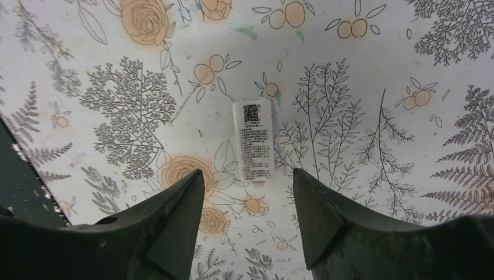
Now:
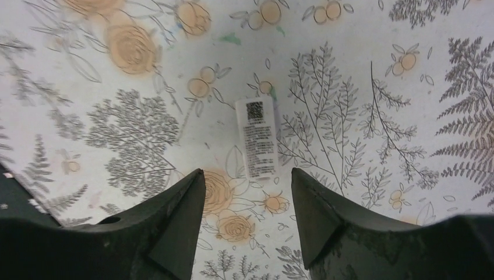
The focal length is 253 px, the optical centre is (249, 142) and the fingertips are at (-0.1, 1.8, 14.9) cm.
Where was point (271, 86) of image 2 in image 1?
[278, 90]
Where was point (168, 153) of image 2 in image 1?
[159, 131]
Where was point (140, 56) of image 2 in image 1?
[152, 28]
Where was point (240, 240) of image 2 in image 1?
[213, 232]
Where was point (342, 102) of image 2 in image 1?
[345, 123]
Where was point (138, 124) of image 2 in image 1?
[135, 96]
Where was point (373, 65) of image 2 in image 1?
[386, 93]
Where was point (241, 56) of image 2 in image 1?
[254, 52]
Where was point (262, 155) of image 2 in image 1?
[258, 158]
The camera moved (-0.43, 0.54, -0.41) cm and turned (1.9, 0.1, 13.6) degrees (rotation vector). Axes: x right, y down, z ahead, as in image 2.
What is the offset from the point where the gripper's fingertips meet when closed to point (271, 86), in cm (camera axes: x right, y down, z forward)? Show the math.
Match in image 1: (278, 90)
Lens distortion: small
Without the rotation = (278, 90) rotated by (-1.9, -0.1, -13.6) degrees = (265, 93)
Parallax in y = 93 - 86 = 7 px, too small to triangulate
Estimated depth: about 15.9 cm
Right of the camera = (x - centre x) * depth / focal length = (271 - 249) * 15.9 / 253 = 1.4 cm
Down from the camera = (y - centre y) * depth / focal length = (86 - 142) * 15.9 / 253 = -3.5 cm
From the fingertips = (right, down, depth) - fingertips = (1.4, -3.5, 15.9) - (-0.1, 1.8, 14.9) = (1.5, -5.3, 1.0) cm
If I closed now, would that point be between the fingertips? no
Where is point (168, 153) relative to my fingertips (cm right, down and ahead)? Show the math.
Match in image 1: (159, 131)
Lens distortion: small
Without the rotation = (159, 131) rotated by (-1.9, -0.1, -13.6) degrees = (159, 161)
Parallax in x = 159 - 168 = -9 px, too small to triangulate
Estimated depth: about 17.2 cm
Right of the camera = (x - centre x) * depth / focal length = (168 - 249) * 17.2 / 253 = -5.5 cm
Down from the camera = (y - centre y) * depth / focal length = (153 - 142) * 17.2 / 253 = 0.7 cm
From the fingertips = (right, down, depth) - fingertips = (-5.5, 0.7, 17.2) - (-0.1, 1.8, 14.9) = (-5.4, -1.1, 2.3) cm
If I closed now, would that point be between the fingertips? no
